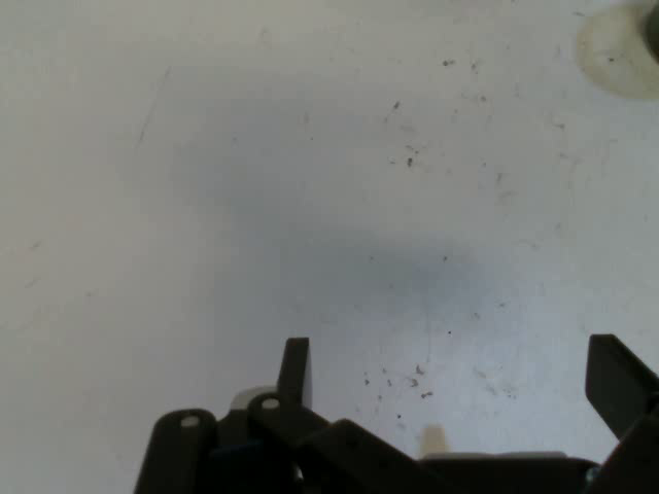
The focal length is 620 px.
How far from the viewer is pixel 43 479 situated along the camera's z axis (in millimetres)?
297

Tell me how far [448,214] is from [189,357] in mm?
155

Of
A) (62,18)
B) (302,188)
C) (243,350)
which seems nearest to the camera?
(243,350)

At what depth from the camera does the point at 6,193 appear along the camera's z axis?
1.152ft

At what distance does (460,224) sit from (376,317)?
0.227 ft

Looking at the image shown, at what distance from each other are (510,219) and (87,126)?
246 millimetres

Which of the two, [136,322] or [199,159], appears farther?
[199,159]

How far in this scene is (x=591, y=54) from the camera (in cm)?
37.2

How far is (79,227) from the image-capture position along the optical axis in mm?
342

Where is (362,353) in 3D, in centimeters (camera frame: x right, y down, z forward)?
(1.7, 5.4, 31.3)

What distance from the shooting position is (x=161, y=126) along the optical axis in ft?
1.193

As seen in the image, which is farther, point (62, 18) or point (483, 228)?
point (62, 18)

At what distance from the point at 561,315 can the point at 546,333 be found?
13 mm

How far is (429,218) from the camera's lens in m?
0.338

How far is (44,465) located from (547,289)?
0.262m

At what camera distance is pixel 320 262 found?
33.1 cm

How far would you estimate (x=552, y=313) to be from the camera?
1.040 feet

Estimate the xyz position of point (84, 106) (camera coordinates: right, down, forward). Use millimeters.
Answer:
(-144, -83, 370)

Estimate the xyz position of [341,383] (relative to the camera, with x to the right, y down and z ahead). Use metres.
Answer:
(0.006, 0.068, 0.308)

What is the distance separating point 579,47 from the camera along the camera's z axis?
1.226ft

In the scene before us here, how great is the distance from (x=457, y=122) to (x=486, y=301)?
0.106m

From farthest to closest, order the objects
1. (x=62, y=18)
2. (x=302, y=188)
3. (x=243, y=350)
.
1. (x=62, y=18)
2. (x=302, y=188)
3. (x=243, y=350)
